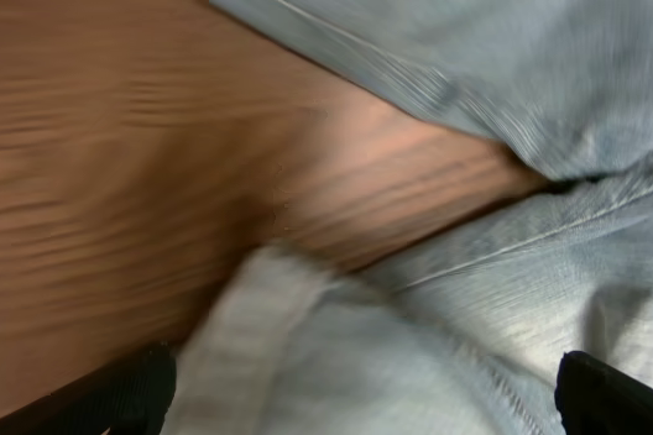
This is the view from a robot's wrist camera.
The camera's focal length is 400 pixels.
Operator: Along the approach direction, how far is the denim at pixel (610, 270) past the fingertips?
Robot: 12.1 cm
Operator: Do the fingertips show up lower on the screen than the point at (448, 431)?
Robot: no
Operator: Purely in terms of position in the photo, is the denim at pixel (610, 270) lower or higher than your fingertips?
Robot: higher
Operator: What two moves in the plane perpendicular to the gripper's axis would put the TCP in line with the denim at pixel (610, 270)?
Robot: right by 13.7 cm and down by 5.1 cm
